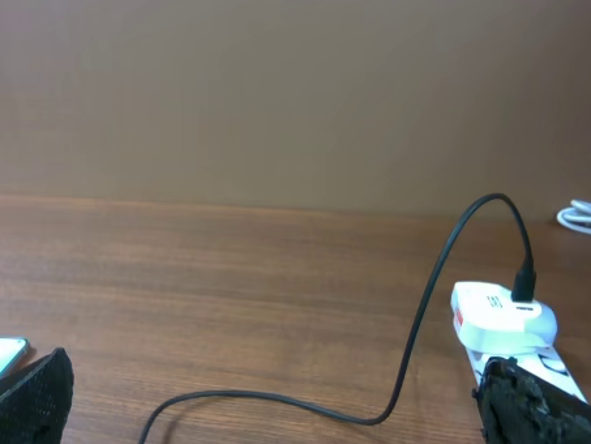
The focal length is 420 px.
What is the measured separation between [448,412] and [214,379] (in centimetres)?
17.9

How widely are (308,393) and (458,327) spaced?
0.135 metres

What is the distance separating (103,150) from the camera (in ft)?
2.081

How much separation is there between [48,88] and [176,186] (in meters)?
0.231

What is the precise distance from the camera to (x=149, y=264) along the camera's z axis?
0.492m

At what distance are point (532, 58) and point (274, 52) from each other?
322 mm

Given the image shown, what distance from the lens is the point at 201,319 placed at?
404 millimetres

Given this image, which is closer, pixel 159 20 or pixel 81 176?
pixel 159 20

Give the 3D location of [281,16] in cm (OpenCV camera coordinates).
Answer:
(-1.9, -26.0, 53.3)

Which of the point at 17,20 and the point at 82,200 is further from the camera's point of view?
the point at 82,200

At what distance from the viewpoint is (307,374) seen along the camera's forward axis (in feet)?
1.128

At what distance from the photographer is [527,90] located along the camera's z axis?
1.805 ft

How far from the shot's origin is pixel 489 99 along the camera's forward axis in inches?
21.99

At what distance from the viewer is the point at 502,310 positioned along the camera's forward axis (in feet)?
1.095

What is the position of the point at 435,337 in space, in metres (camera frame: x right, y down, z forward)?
(0.126, 0.105, 0.389)

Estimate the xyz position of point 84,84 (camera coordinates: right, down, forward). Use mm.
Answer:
(-305, -198, 592)

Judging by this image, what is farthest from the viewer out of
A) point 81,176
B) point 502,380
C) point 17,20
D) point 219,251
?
point 81,176

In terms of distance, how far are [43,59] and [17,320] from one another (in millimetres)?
387

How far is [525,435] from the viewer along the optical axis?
0.081m

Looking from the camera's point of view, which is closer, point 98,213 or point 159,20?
point 159,20

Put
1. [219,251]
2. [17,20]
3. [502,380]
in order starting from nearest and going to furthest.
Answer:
[502,380], [219,251], [17,20]

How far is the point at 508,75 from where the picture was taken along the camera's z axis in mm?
543

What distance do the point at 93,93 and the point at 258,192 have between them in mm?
280
